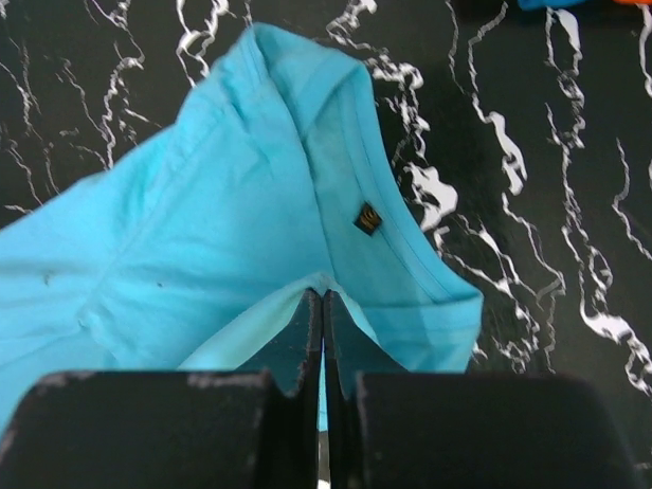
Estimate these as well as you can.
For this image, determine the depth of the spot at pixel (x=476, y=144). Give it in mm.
approx. 265 mm
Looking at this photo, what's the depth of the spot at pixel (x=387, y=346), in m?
approx. 0.276 m
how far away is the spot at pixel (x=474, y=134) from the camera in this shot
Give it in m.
approx. 0.265 m
